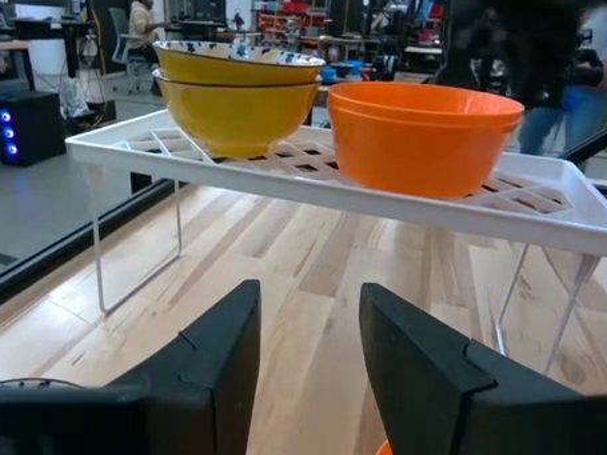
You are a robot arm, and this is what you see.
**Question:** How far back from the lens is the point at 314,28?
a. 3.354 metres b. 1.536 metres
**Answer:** a

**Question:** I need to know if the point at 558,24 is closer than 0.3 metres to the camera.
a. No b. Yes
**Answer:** a

